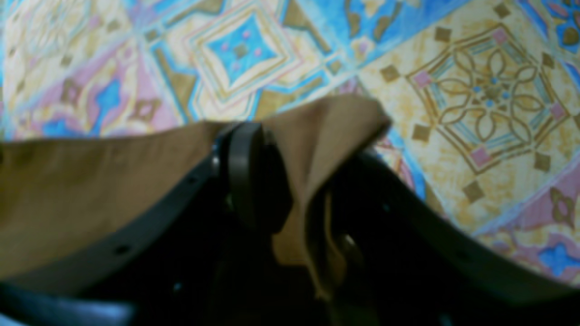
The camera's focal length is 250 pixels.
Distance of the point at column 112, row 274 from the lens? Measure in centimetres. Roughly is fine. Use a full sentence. The distance from the camera to the point at column 112, row 274 is 5 centimetres.
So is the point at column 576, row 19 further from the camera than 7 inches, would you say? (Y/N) N.
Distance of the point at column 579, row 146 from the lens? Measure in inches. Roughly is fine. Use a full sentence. The point at column 579, row 146 sits 4 inches from the camera.
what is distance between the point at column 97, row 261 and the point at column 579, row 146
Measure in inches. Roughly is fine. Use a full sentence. The distance of the point at column 97, row 261 from the point at column 579, row 146 is about 7 inches.
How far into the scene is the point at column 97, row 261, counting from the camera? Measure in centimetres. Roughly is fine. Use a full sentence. Seen from the camera, the point at column 97, row 261 lies at a depth of 5 centimetres.
